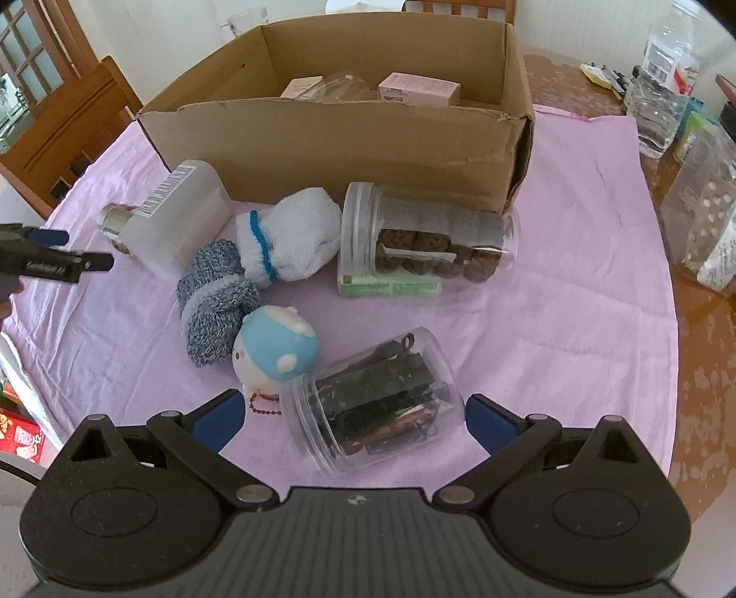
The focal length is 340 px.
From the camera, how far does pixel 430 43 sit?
26.7cm

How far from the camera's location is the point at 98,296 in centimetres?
25.9

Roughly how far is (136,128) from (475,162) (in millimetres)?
555

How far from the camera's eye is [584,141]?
26.9 centimetres

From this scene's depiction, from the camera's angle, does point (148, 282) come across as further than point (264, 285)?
Yes

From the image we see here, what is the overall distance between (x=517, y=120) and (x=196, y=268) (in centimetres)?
20.7

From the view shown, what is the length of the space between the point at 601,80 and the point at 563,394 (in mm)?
520

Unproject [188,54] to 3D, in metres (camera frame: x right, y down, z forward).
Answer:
(-0.796, -1.239, 1.122)

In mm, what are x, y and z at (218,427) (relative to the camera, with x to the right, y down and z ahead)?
(-46, 37, 102)

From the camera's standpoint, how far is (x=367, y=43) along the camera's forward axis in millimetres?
287

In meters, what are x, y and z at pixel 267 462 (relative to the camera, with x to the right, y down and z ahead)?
(-0.051, 0.084, 0.178)

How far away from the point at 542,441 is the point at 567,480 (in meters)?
0.020

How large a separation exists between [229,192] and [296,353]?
0.581ft

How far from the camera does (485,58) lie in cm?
25.9

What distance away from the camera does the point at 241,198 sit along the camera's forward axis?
0.270 meters

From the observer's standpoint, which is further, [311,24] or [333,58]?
[333,58]

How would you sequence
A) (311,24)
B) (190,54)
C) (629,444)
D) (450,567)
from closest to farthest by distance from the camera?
(450,567) < (629,444) < (311,24) < (190,54)

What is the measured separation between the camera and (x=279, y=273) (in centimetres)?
19.1

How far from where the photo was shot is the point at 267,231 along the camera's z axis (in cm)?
19.8

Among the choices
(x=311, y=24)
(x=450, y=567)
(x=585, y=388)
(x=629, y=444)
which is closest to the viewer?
(x=450, y=567)

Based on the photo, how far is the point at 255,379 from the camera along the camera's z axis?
171 millimetres

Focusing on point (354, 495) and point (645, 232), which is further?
point (645, 232)

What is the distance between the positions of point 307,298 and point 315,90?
0.857 ft
